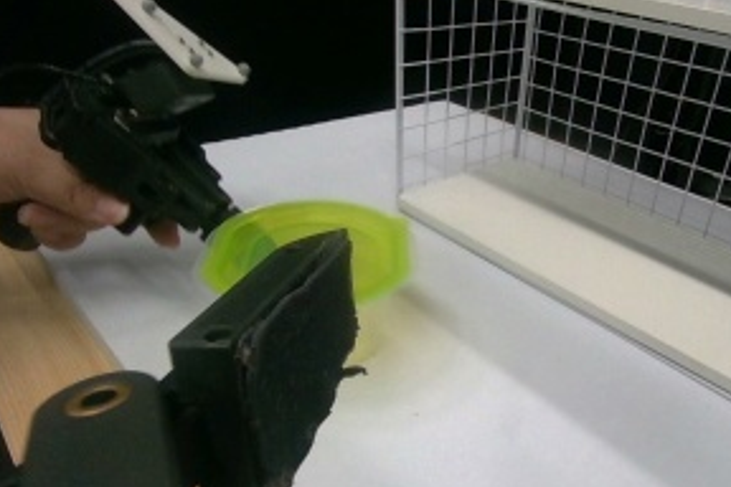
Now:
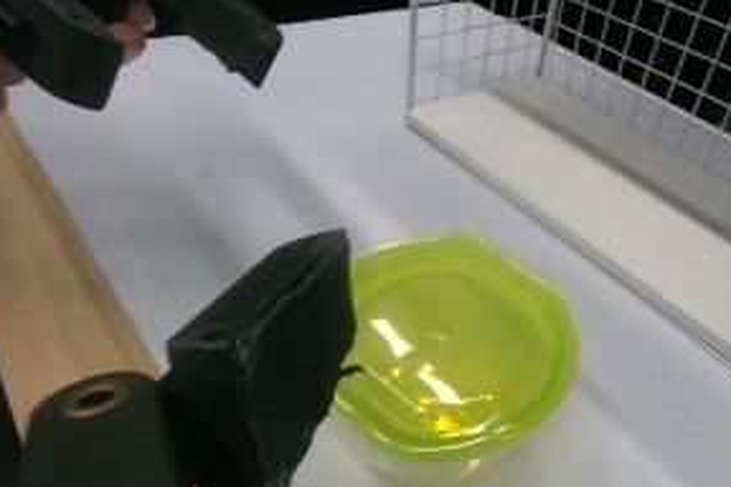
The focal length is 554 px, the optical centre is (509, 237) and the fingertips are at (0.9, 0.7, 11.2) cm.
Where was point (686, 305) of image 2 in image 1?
[679, 344]
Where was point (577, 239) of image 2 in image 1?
[567, 294]
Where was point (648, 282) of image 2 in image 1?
[639, 326]
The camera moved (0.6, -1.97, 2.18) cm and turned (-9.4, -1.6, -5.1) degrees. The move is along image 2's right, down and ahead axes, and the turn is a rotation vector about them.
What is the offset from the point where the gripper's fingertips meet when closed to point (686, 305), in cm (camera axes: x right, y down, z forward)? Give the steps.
Match in image 1: (679, 344)
Lens distortion: small
With the camera's turn undone = (679, 344) rotated by (9.4, 1.6, 5.1) degrees = (686, 268)
Shift in y = 268 − 305 = -37 px
Pixels from centre = 268 − 237 = 31 px
Depth = (focal length × move down − pixels from centre × move ahead) ÷ shift = (554 × (-1.97) − 31 × 2.18) ÷ (-37) = (-1091.38 − 67.58) ÷ (-37) = -1158.96 ÷ (-37) = 31.3 cm
Right of the camera = (x − centre x) × depth ÷ focal length = (686 − 509) × 31.3 ÷ 554 = 10.0 cm
Down from the camera = (y − centre y) × depth ÷ focal length = (305 − 237) × 31.3 ÷ 554 = 3.8 cm
Offset = (right, down, depth) − fingertips = (10.0, 3.8, 31.3) − (0.9, 0.7, 11.2) = (9.1, 3.1, 20.1) cm
Between the fingers? no
